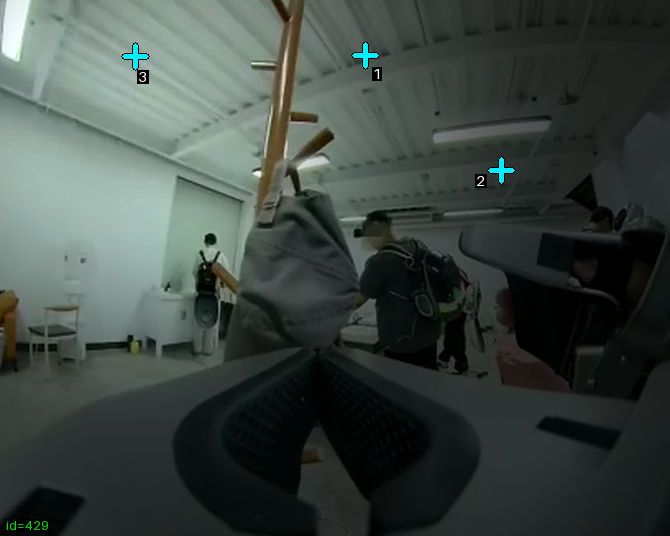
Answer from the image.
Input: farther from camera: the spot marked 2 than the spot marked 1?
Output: Yes
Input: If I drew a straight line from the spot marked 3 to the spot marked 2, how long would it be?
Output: 19.1 feet
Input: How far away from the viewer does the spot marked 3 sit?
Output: 5.1 feet
